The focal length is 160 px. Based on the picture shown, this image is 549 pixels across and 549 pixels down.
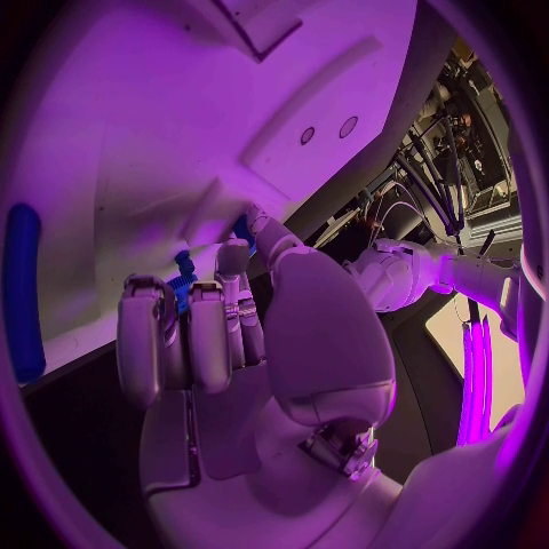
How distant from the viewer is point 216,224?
11.2cm

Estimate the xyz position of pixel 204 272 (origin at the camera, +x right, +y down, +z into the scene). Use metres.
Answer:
(-0.086, -0.001, 0.191)

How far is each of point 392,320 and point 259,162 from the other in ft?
10.025

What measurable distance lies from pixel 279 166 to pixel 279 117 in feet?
0.105

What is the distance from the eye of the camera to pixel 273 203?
0.496 ft

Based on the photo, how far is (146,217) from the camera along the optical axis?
68 mm

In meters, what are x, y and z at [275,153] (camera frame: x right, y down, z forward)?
(0.003, -0.062, 0.088)

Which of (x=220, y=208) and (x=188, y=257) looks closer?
(x=220, y=208)

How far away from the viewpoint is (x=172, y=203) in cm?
7.5

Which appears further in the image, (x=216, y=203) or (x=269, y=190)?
(x=269, y=190)

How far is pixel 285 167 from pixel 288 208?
8.7 cm

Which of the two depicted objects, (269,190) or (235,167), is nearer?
(235,167)

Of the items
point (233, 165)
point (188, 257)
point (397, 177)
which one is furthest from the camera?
point (397, 177)

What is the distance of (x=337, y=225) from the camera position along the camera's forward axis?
139.4cm

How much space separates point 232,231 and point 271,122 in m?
0.083

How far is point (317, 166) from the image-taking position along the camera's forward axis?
0.136m

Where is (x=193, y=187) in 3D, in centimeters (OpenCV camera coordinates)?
(-4.4, -4.0, 7.8)

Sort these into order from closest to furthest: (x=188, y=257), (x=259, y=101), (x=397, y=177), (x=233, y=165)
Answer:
(x=259, y=101)
(x=233, y=165)
(x=188, y=257)
(x=397, y=177)

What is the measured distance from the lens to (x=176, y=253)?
11.6 cm

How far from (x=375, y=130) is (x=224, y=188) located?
0.645 feet

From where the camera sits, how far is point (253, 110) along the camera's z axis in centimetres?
6.2

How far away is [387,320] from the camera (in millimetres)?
2263

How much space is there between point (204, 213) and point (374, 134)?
218 mm
